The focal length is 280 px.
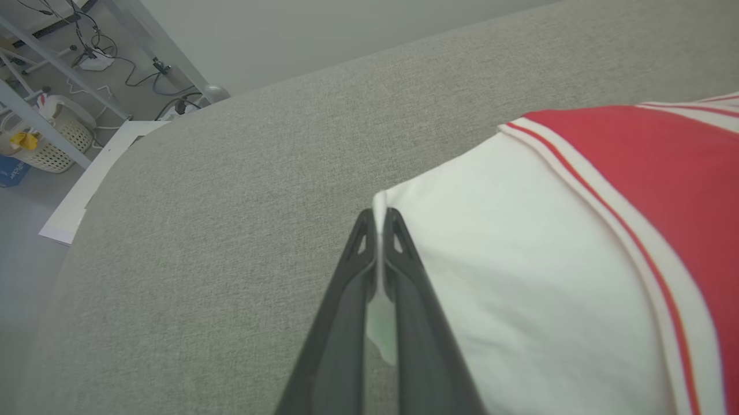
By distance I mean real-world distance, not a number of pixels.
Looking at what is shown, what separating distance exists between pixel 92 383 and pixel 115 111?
1.105 metres

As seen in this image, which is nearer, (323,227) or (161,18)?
(323,227)

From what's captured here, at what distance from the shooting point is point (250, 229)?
0.636 feet

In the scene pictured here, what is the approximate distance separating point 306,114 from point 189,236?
0.133 meters

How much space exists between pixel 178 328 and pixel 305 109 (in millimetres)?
188

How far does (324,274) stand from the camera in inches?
6.48

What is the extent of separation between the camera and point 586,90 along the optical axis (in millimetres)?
186

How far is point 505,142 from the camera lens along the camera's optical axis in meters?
0.178

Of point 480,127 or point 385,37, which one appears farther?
point 385,37

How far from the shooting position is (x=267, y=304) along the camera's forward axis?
0.540ft

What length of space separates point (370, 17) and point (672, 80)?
15.29 inches

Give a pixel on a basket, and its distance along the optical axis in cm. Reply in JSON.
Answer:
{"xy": [75, 132], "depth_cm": 88.1}

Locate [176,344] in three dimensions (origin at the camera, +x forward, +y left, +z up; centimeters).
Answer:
(16.7, 11.7, -9.0)

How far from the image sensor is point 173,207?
0.227 metres

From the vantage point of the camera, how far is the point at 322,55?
487mm

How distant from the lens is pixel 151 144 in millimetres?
294

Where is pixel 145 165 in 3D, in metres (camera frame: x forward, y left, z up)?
(0.274, 0.221, 0.032)

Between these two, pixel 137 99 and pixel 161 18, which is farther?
pixel 137 99
